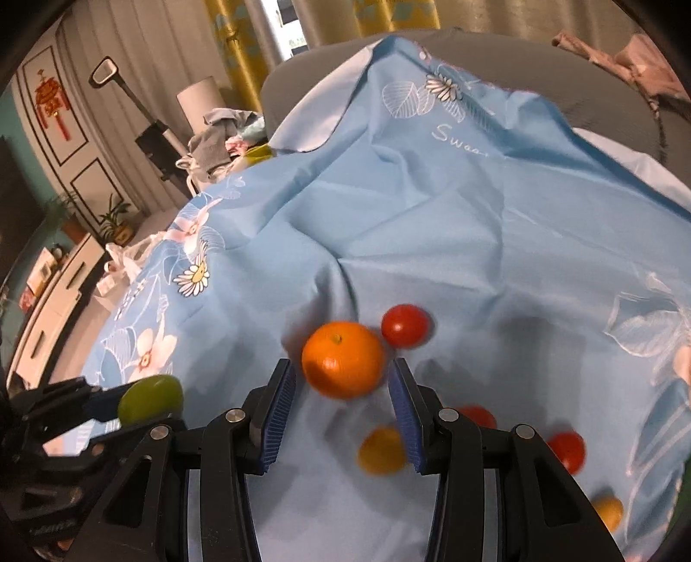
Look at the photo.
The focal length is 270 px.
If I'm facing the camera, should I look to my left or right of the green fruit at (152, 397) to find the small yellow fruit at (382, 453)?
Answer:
Left.
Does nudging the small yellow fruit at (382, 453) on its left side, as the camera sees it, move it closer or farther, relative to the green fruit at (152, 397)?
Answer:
Farther.
